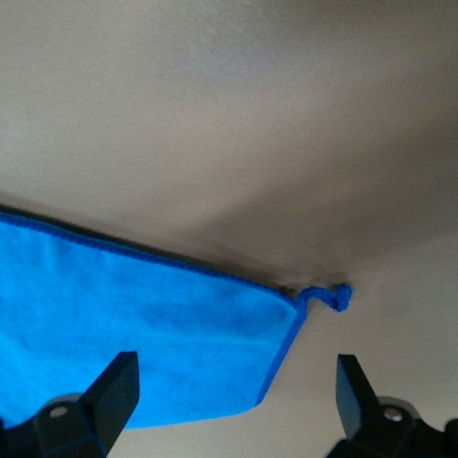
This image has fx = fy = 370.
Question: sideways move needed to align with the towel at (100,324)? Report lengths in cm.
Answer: 9.5 cm to the left.

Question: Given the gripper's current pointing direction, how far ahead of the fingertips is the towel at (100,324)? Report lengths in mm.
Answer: 75 mm.

